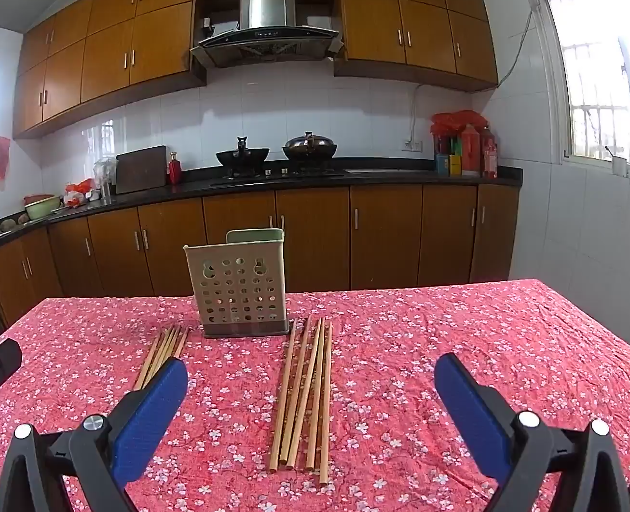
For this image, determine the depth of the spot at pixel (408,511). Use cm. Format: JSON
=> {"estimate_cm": 15.9}
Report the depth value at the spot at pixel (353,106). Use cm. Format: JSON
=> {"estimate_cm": 188.4}
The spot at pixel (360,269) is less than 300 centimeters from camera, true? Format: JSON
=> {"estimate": true}
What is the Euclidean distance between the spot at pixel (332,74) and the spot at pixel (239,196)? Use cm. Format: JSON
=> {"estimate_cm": 115.0}
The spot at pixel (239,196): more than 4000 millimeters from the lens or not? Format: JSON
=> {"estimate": false}
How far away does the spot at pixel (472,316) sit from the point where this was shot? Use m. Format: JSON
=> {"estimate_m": 0.446}
